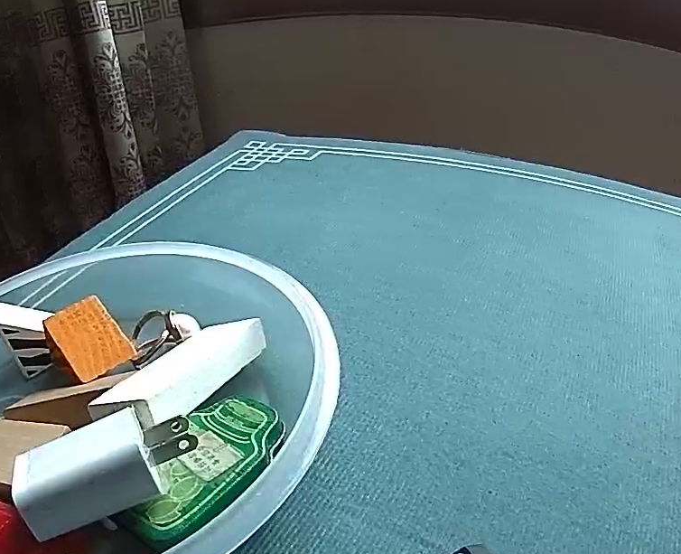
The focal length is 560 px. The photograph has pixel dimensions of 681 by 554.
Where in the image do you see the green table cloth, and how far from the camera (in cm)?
(576,386), 23.9 cm

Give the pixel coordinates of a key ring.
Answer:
(156, 324)

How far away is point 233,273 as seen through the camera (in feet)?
0.89

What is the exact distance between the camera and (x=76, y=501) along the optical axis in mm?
137

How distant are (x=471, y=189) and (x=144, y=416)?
32.8 cm

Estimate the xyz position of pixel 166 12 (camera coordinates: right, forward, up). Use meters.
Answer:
(-0.236, 0.752, 0.415)

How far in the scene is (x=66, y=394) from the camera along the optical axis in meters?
0.20

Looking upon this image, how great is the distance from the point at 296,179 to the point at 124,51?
17.97 inches

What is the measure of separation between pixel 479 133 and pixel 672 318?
0.47m

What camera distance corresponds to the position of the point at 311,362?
0.685 ft

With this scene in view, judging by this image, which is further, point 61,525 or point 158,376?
point 158,376

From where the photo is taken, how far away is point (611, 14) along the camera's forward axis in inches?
22.17

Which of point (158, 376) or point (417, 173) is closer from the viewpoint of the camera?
point (158, 376)

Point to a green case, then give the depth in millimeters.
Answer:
(219, 467), 165 millimeters

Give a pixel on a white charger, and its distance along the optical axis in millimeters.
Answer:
(88, 472), 138 millimeters

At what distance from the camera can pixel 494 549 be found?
0.17m

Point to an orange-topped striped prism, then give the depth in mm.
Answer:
(84, 336), 230 mm

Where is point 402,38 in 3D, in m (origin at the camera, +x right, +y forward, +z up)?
(0.094, 0.690, 0.317)

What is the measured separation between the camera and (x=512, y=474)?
0.649 ft

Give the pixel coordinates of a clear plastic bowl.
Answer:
(310, 332)

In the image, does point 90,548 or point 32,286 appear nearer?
point 90,548

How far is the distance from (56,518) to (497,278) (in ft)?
0.86

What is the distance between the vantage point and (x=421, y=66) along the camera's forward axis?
0.70m
